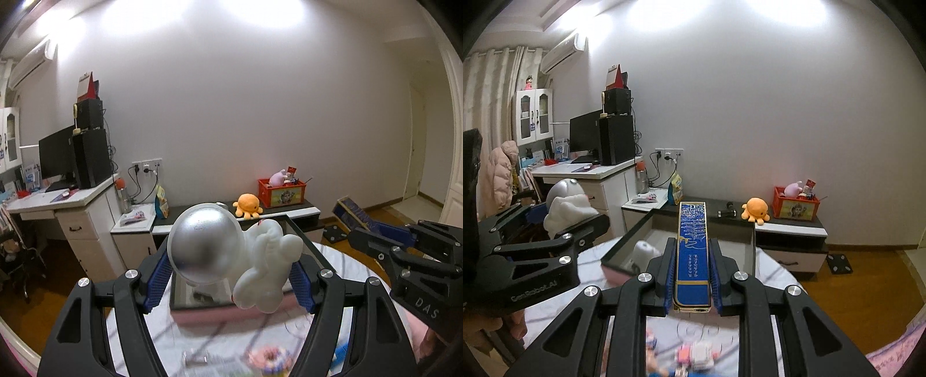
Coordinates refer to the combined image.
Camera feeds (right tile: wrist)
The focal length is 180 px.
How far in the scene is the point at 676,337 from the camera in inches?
8.23

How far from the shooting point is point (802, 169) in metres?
1.14

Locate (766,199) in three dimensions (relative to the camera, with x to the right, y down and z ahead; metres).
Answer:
(0.588, 0.000, 1.303)

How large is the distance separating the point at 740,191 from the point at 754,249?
105.6cm

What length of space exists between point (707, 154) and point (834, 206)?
116.3 cm

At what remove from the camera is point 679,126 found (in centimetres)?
128.2

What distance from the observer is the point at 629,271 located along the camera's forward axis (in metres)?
0.27

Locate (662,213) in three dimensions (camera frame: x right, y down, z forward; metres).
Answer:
(-0.077, 0.040, 0.480)

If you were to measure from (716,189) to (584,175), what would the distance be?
38.82 inches

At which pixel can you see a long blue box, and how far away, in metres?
(692, 255), 0.097 metres

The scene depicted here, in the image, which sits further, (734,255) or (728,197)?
(728,197)

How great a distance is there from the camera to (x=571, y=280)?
7.7cm

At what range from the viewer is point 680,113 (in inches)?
48.80

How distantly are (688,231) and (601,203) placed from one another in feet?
3.74

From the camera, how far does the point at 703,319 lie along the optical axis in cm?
24.0

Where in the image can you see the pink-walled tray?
[616,274]

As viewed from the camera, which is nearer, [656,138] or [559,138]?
[656,138]

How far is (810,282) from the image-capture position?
3.246 feet

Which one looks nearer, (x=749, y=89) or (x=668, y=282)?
(x=668, y=282)
